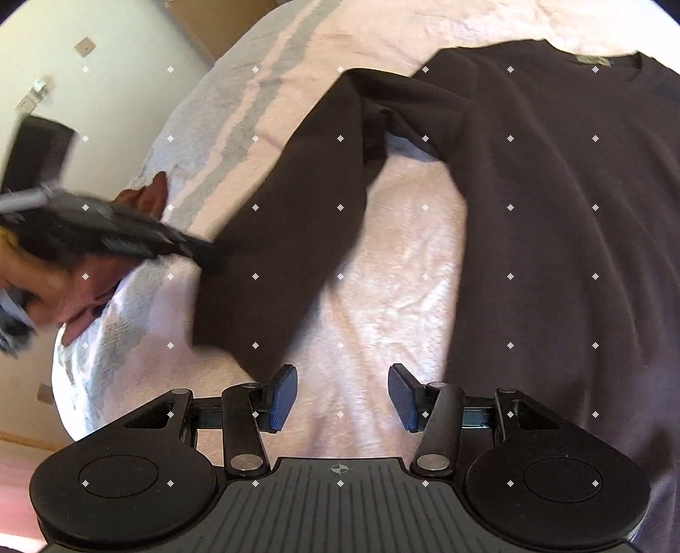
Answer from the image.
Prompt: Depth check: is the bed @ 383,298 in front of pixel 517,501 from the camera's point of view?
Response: No

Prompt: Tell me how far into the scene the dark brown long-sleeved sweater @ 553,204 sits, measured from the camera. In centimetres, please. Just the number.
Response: 22.9

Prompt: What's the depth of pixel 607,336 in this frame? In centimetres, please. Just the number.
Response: 17.4

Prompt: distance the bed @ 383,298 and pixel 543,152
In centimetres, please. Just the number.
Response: 22.4

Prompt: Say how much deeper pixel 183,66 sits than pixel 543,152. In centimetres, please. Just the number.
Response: 86.3

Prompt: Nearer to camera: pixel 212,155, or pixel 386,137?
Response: pixel 386,137

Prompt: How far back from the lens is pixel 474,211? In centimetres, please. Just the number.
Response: 25.2

